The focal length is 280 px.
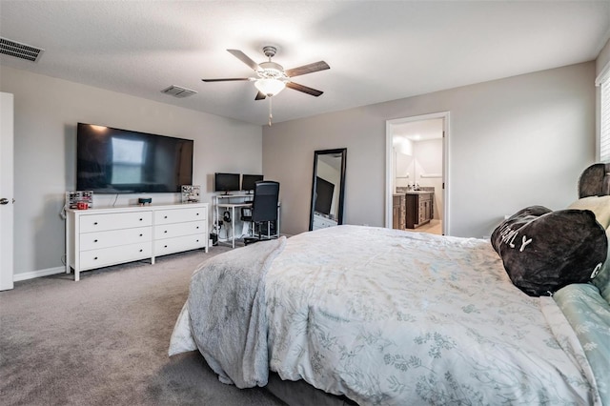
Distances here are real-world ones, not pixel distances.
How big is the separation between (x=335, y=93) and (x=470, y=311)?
355 cm

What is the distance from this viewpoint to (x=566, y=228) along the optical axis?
1.06 m

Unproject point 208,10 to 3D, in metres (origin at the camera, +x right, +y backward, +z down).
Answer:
(-0.74, -2.11, -1.47)

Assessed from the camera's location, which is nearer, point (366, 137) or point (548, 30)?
point (548, 30)

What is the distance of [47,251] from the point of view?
3.40 metres

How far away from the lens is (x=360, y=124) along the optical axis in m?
4.58

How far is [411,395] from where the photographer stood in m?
0.89

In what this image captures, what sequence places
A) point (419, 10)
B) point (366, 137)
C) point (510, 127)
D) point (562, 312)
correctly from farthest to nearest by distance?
point (366, 137) > point (510, 127) > point (419, 10) > point (562, 312)

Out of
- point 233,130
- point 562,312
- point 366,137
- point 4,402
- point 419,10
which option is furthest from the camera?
point 233,130

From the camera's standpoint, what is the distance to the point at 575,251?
1025 mm

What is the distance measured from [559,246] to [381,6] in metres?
1.96

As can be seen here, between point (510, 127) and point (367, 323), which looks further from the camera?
point (510, 127)

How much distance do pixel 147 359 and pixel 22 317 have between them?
142 centimetres

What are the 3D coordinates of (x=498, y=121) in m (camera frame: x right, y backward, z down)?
(2.39, -3.42, -1.01)

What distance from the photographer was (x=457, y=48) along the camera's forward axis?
2664mm

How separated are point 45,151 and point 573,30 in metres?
5.63

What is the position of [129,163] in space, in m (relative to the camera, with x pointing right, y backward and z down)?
(-2.46, -3.87, -0.55)

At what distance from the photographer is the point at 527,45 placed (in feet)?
8.60

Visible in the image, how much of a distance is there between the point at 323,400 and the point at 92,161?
12.9 feet

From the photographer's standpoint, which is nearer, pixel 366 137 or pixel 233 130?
pixel 366 137

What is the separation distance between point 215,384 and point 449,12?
300cm

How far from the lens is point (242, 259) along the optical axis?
5.20 feet

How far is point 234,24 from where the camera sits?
7.47ft
